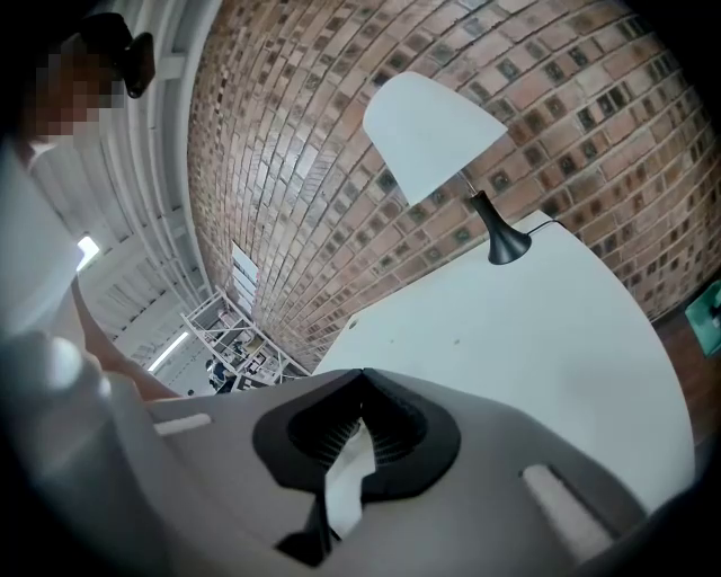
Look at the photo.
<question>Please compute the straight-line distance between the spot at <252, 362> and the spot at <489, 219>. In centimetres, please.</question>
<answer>273.4</answer>
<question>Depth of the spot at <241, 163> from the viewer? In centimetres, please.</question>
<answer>57.5</answer>
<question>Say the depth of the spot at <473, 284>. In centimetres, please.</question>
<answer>31.1</answer>
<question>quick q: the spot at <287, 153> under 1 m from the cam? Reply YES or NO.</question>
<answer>YES</answer>
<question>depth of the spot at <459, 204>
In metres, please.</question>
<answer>0.368</answer>
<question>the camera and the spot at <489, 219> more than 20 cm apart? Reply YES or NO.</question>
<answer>YES</answer>
